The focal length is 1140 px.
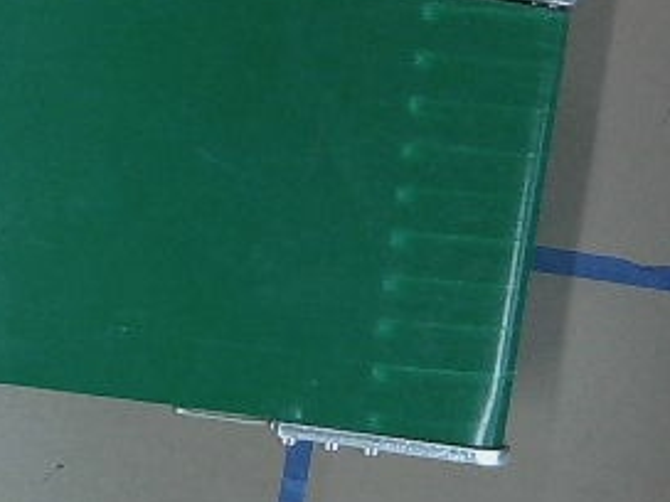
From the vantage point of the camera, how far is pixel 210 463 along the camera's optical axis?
0.451m

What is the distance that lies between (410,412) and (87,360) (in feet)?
0.359

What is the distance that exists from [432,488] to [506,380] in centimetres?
9.0

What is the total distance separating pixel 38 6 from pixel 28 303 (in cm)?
9.8

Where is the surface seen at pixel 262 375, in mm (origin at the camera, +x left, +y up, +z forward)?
(24, -42, 382)

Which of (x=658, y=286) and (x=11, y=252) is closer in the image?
(x=11, y=252)

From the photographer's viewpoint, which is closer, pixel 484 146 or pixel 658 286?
pixel 484 146

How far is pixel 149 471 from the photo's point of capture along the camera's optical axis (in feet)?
1.470

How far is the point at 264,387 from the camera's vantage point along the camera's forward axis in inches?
15.07

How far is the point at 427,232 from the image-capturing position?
38.3 cm

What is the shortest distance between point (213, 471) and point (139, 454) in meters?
0.030

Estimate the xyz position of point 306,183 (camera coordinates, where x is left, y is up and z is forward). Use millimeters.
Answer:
(10, 22, 377)

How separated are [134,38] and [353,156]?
82 millimetres

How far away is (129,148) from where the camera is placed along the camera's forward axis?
36.9cm

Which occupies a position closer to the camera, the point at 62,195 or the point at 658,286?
the point at 62,195

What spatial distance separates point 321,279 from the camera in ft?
1.250

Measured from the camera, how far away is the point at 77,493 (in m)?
0.445

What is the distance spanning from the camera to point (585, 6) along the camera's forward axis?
1.473 ft

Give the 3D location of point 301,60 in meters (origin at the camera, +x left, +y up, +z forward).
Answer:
(0.011, 0.063, 0.372)

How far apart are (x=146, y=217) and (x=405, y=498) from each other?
0.167 meters

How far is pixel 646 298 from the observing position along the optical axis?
1.526 feet
